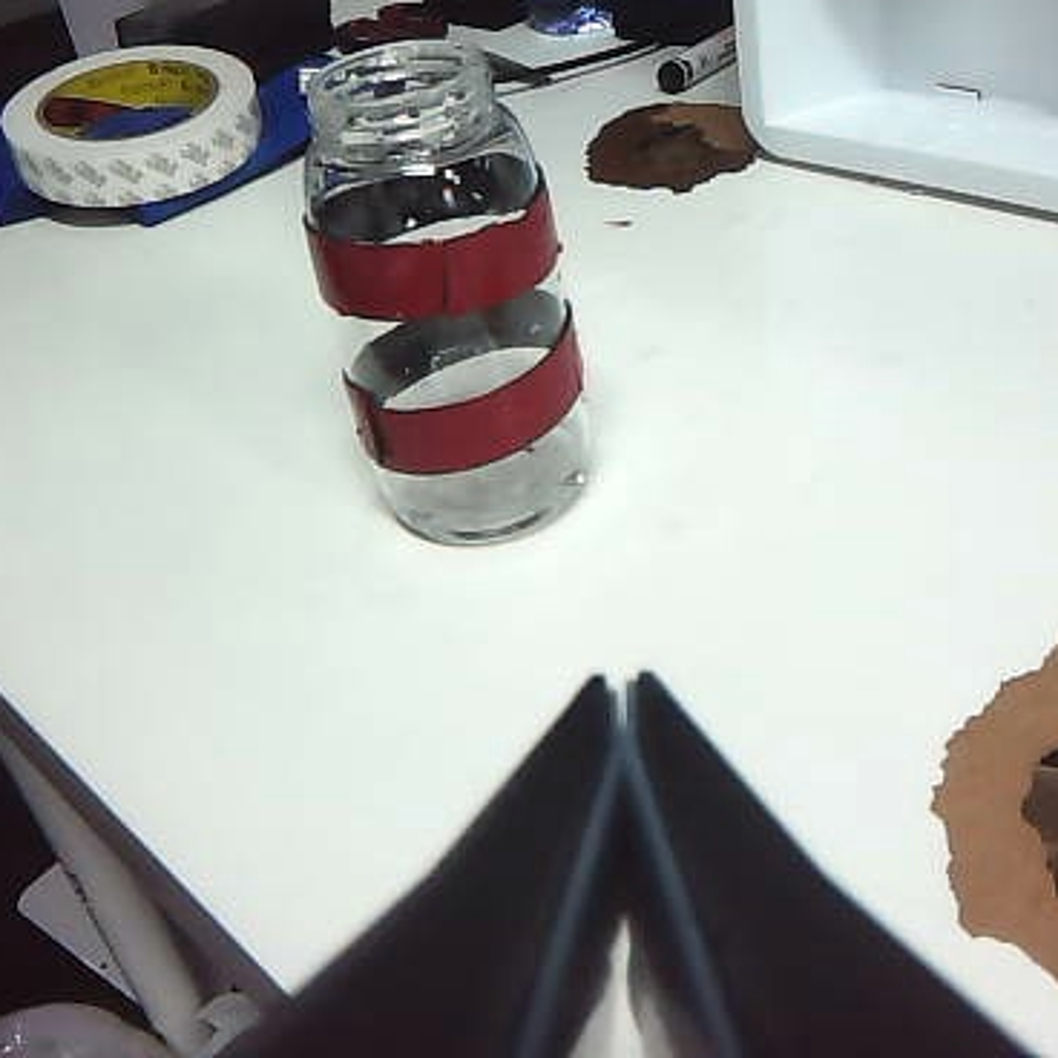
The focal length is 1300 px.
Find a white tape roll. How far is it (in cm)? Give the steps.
Location: (73, 168)
Edges: (13, 151), (257, 99)
Apparent size = sqrt((257 - 13)**2 + (151 - 99)**2) = 249 px
Real size ~ 10.9 cm
Depth = focal length * real size / apparent size = 1300 * 10.9 / 249 = 56.9 cm
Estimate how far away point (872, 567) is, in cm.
33.6
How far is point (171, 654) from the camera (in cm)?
34.8
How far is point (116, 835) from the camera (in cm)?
30.8
